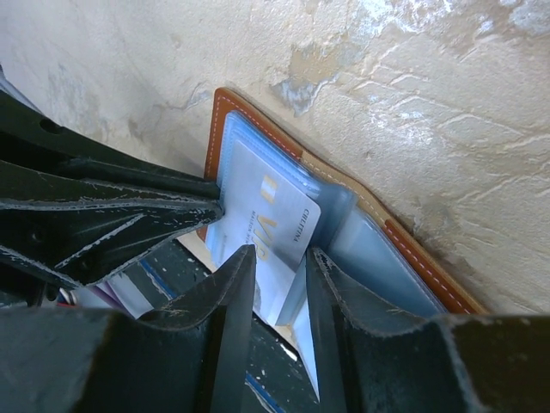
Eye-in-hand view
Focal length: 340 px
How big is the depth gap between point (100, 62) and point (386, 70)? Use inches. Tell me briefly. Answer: Around 6 inches, I think.
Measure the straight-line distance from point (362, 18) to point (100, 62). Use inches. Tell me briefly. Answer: Approximately 9 inches.
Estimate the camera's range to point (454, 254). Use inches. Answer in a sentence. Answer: Point (454, 254) sits about 4 inches away.
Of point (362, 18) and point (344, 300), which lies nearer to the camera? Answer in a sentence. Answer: It looks like point (344, 300) is nearer.
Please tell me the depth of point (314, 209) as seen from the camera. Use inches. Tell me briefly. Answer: Maybe 5 inches.
